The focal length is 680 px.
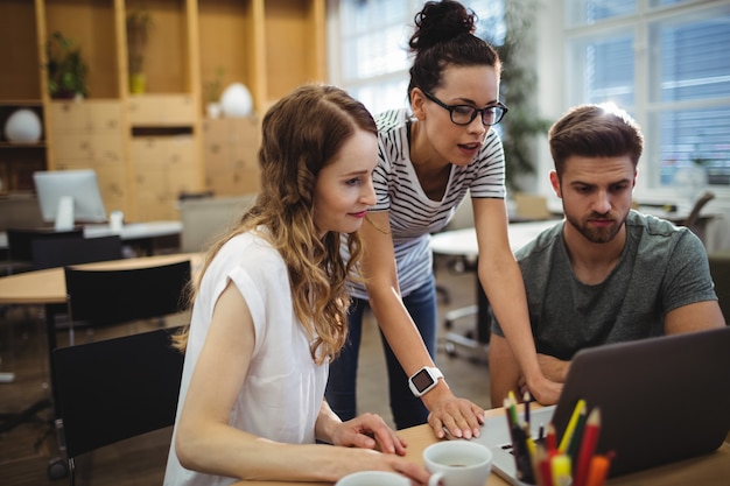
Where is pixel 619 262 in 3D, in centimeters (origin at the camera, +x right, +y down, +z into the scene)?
(55, 4, 146)

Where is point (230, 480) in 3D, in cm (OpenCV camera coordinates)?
(-21, 37, 105)

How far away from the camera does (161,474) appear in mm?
2621

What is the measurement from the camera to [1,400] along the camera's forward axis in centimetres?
348

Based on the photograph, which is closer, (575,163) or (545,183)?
(575,163)

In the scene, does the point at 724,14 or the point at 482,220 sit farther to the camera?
the point at 724,14

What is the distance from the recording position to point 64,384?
1.31 meters

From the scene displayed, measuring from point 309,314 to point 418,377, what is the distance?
305 mm

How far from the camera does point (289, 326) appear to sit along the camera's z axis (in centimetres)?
106

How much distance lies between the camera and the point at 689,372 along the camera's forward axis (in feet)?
2.82

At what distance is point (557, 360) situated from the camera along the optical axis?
1.41 m

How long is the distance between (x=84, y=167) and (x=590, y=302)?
7233mm

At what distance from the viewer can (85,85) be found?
779cm

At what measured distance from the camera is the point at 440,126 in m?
1.43

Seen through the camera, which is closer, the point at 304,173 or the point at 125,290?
the point at 304,173

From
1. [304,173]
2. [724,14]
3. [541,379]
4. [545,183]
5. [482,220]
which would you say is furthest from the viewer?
[545,183]

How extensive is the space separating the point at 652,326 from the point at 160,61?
26.5ft

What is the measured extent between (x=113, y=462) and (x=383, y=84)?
6.30 metres

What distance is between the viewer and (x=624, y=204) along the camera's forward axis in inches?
56.2

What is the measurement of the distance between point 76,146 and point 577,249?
717cm

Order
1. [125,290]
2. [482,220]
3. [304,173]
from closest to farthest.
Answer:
[304,173], [482,220], [125,290]

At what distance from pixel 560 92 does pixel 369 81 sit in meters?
3.01

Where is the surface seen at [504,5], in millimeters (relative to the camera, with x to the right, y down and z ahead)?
(1190, -2031, 5777)
